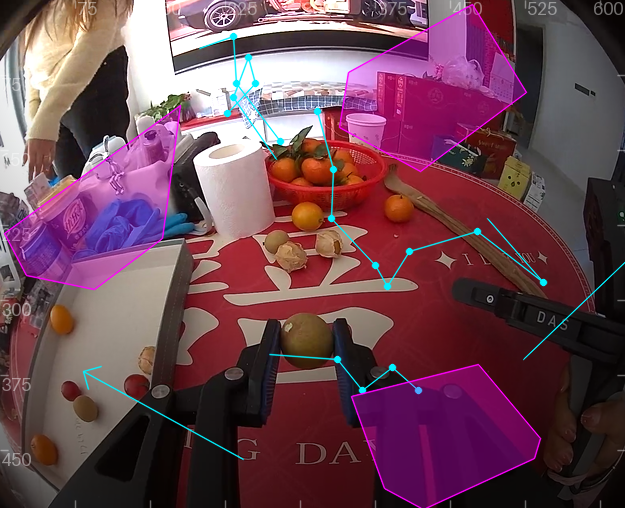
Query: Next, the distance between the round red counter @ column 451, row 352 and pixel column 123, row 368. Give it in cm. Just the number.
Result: 30
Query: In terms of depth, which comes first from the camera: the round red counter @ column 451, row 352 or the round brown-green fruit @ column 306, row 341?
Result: round brown-green fruit
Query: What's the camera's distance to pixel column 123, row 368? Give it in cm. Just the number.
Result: 16
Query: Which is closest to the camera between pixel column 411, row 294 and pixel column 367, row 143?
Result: pixel column 411, row 294
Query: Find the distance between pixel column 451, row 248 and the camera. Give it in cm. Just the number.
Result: 26
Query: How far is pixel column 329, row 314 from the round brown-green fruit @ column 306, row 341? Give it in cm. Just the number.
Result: 11
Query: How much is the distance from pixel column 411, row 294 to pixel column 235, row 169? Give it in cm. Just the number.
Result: 21
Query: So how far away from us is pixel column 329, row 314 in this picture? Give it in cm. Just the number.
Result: 21
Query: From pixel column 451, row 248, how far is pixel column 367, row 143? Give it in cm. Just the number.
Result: 24
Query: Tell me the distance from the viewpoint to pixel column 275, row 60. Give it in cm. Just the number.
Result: 135
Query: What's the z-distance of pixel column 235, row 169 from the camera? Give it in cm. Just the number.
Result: 23
